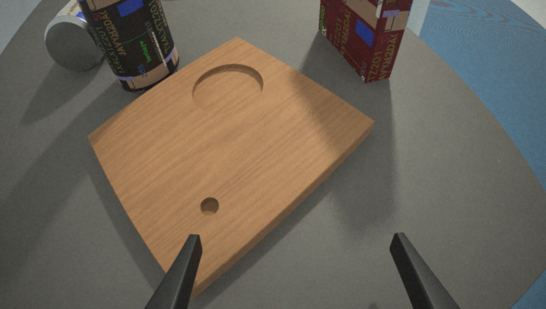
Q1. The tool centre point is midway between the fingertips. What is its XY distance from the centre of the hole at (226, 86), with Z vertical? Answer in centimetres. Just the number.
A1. 11.0

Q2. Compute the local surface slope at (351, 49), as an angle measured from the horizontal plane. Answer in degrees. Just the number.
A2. 90

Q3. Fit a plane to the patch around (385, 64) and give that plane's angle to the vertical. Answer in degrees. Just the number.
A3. 0

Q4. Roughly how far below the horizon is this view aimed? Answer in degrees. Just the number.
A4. 57

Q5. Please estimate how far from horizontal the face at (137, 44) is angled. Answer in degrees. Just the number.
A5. 90

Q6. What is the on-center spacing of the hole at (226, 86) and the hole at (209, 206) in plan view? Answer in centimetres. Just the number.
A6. 8.0

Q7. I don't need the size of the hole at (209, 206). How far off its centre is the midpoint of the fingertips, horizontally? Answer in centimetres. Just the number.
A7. 4.6

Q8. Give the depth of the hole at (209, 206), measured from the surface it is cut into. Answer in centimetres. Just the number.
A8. 0.5

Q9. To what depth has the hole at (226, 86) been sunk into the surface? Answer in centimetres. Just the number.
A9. 0.4

